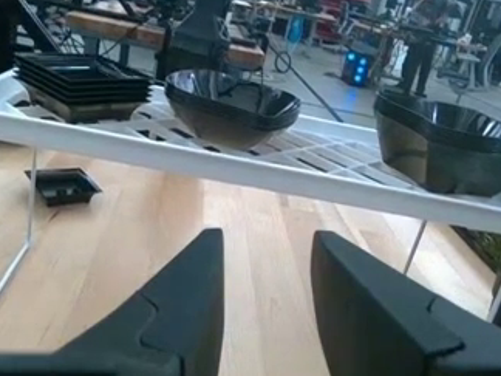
Question: Is the square plate at pixel (67, 186) on the left or right of the gripper as seen in the photo?
Answer: left

Question: how far do the fingers have to go forward to get to the square plate at pixel (67, 186)
[cm] Leave out the unit.
Answer: 38.0

